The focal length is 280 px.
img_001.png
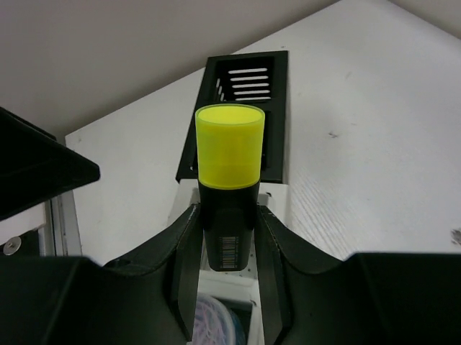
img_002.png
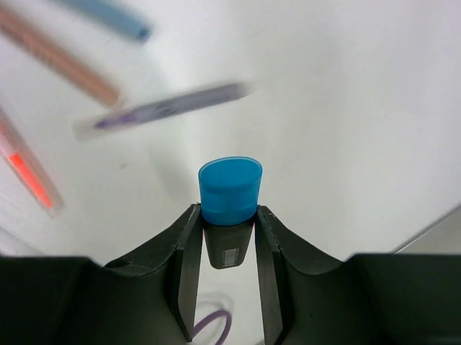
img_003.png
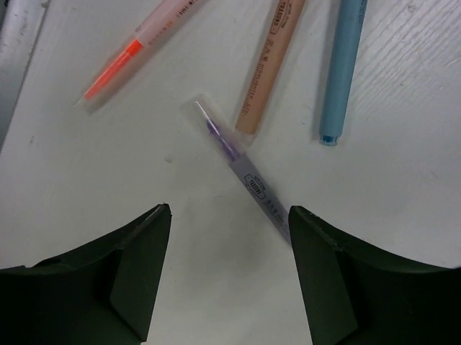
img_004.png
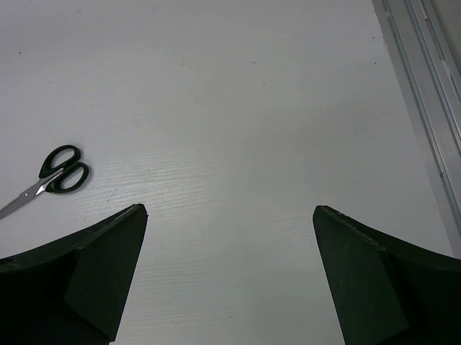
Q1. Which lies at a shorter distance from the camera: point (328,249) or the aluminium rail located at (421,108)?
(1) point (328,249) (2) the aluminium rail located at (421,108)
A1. 1

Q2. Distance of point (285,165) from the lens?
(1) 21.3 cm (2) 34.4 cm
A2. 2

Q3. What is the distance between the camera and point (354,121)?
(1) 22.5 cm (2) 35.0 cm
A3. 2

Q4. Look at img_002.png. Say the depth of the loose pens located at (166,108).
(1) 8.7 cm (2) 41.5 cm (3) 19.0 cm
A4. 3

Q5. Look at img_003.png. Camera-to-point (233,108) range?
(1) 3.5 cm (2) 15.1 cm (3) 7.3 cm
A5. 2

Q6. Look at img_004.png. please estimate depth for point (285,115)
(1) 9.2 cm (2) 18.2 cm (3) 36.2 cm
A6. 3

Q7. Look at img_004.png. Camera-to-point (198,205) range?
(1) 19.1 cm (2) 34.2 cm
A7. 2

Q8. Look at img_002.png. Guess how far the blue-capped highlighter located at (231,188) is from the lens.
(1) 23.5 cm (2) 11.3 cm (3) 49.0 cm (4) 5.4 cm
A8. 2

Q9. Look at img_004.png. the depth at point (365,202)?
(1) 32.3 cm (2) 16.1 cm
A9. 1

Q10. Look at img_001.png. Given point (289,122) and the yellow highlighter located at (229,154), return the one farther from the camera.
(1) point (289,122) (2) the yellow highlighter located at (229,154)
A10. 1

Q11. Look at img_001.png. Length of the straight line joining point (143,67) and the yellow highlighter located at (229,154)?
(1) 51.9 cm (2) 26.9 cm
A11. 1

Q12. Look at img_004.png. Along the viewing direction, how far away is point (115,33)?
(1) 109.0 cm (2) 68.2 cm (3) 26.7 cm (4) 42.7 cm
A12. 4

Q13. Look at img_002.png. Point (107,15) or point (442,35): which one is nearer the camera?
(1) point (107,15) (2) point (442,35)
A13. 1

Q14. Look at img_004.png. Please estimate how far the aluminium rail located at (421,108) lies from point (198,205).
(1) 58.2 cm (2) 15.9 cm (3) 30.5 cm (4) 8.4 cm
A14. 3

